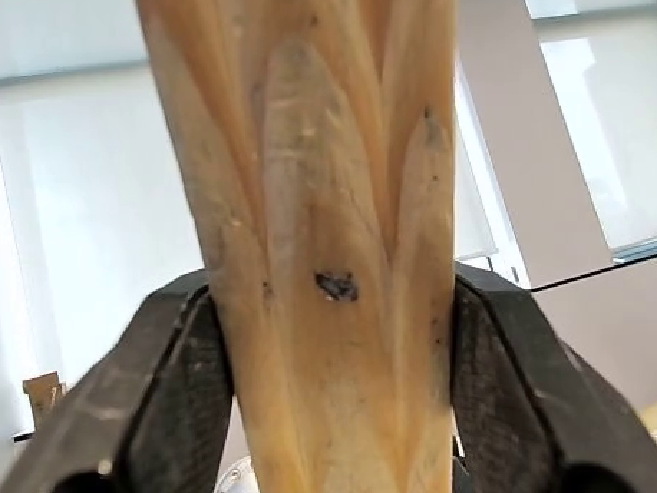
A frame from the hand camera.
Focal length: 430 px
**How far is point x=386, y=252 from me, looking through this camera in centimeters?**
7.0 cm.

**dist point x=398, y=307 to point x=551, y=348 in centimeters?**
2.3 cm.

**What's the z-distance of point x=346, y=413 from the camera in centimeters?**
7.9 cm.

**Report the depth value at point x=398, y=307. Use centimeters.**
7.3 cm.

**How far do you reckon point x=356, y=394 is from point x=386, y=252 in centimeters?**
2.7 cm.

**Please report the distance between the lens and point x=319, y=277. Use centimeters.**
7.0 cm.

